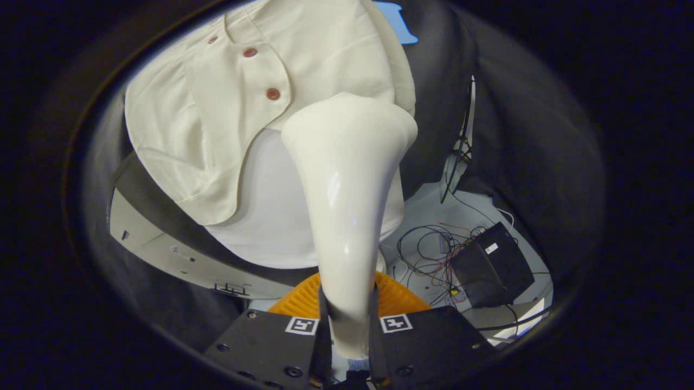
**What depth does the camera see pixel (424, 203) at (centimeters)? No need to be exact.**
I'd say 119 cm.

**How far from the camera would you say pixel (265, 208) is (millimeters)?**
That's 241 mm.

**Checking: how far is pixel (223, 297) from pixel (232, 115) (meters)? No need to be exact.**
Approximately 1.25 m.

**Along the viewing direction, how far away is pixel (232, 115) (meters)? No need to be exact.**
Roughly 0.14 m from the viewpoint.

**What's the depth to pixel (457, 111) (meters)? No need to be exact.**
Roughly 0.64 m.

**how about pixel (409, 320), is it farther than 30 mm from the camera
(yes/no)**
yes

